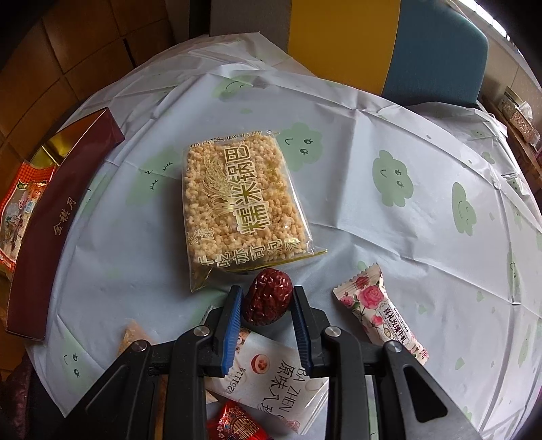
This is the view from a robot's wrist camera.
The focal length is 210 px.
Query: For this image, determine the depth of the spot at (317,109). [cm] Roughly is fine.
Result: Close to 19 centimeters.
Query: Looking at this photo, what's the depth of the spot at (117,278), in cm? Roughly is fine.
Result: The camera is 12 centimeters from the spot at (117,278).
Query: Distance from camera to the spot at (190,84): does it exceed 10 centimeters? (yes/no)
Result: Yes.
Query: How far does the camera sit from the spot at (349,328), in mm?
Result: It's roughly 111 millimeters from the lens.
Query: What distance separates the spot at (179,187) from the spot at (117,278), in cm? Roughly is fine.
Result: Approximately 9 centimeters.
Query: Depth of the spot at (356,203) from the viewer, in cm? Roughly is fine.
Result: Somewhere near 15 centimeters.
